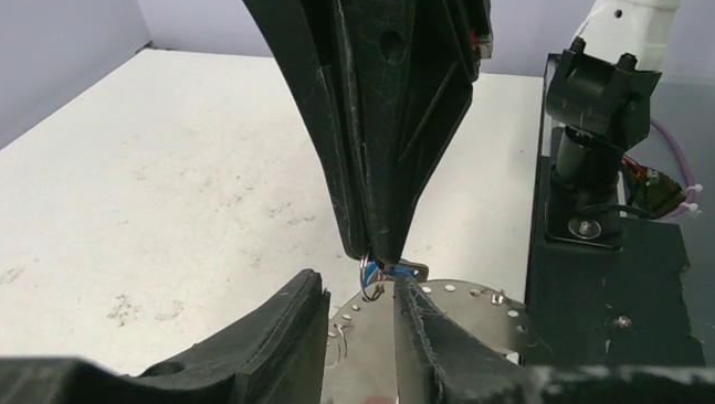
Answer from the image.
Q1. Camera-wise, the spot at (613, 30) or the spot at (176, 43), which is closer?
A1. the spot at (613, 30)

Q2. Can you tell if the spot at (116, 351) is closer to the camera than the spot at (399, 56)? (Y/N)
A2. N

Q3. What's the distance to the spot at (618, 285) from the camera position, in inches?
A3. 16.1 in

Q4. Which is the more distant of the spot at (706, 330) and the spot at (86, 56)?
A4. the spot at (86, 56)

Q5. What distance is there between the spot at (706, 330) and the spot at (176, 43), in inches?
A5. 37.6 in

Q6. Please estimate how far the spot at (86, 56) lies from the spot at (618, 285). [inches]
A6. 34.0 in

